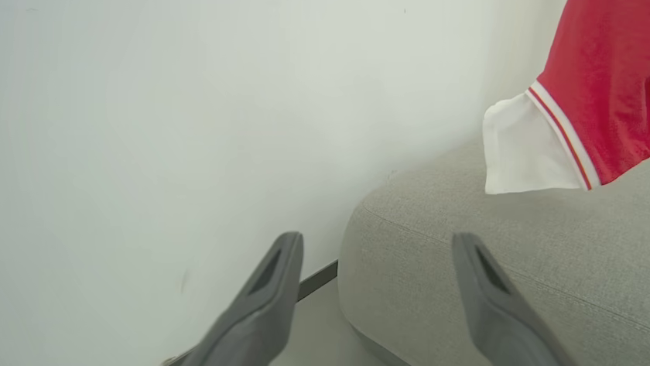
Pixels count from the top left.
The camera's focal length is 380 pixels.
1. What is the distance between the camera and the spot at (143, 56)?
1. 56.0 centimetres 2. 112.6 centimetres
1.
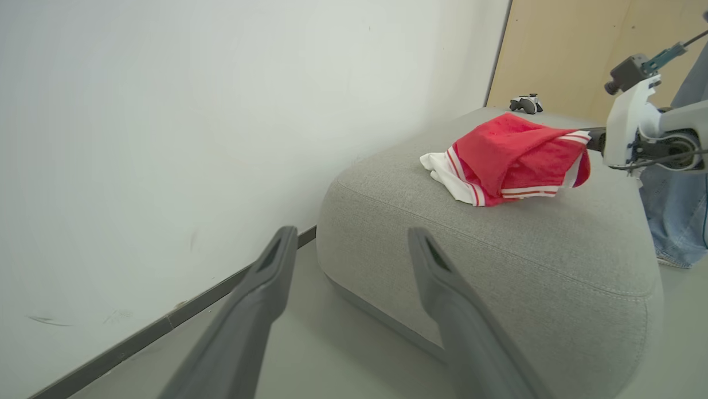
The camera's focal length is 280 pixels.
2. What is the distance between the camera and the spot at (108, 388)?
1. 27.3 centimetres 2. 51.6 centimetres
2.
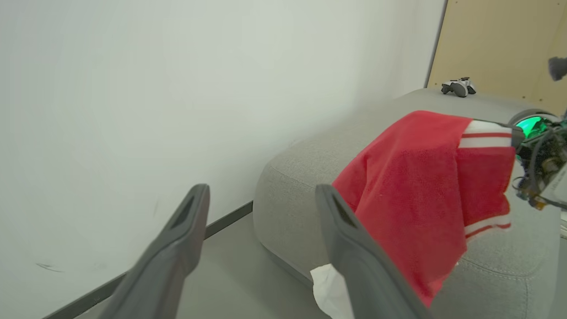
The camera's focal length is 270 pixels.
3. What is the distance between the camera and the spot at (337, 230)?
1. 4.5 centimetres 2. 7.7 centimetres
2.
